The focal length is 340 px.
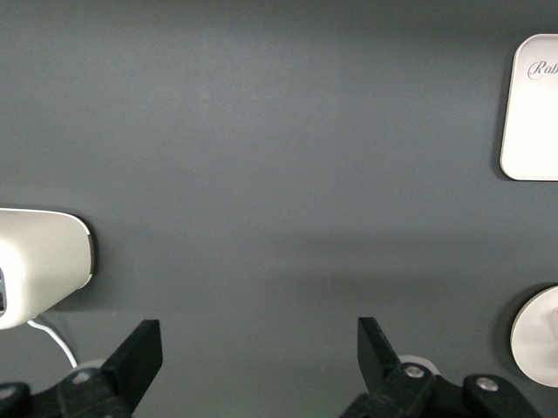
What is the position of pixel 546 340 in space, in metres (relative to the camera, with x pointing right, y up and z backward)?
(0.483, -0.234, -0.613)

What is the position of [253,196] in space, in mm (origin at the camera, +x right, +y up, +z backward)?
(-47, 27, -565)

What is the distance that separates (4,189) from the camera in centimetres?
56.0

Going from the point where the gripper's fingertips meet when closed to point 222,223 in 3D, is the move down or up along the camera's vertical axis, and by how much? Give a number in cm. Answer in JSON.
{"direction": "up", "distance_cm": 4.4}

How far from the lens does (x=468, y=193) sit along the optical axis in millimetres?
566

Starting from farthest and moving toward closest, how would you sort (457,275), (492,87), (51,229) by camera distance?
(457,275)
(492,87)
(51,229)

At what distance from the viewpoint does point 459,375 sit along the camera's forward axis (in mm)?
631

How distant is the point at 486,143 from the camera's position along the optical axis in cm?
54.9

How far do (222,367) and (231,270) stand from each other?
0.630 ft

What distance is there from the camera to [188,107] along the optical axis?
1.763 ft

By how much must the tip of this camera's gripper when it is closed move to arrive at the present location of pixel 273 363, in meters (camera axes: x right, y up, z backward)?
(-0.005, -0.218, -0.461)

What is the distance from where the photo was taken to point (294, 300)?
60.1 centimetres

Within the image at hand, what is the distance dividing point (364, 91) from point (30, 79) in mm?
526

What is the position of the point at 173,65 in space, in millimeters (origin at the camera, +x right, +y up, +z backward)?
(-168, 230, -525)

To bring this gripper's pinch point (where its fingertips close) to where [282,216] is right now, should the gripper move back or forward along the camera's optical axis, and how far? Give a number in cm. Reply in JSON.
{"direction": "forward", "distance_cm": 40.8}

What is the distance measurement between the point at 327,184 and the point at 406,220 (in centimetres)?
15.0

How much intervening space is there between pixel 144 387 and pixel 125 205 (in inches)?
19.29

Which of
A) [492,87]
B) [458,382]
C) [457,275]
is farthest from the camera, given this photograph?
[458,382]

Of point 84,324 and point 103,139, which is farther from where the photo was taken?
point 84,324

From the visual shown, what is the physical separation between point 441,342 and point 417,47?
513mm

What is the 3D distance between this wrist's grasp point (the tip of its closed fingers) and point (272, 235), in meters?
0.415

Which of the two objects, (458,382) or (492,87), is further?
(458,382)

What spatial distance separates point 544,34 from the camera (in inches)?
20.16

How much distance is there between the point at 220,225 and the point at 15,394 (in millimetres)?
480

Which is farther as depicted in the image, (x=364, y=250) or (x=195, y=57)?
(x=364, y=250)

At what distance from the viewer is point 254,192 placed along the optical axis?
56.4 cm

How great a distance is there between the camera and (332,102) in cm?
53.6
